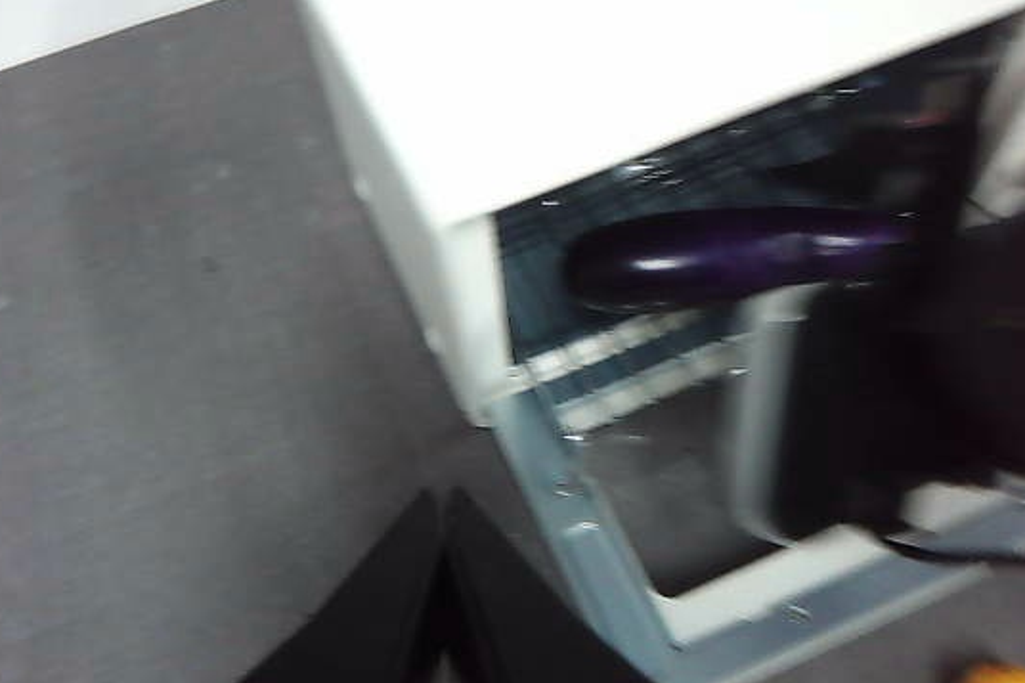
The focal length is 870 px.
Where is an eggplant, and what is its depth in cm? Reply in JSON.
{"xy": [691, 255], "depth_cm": 40.7}
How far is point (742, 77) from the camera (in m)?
0.337
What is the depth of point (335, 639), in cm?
8.2
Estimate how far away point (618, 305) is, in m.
0.422
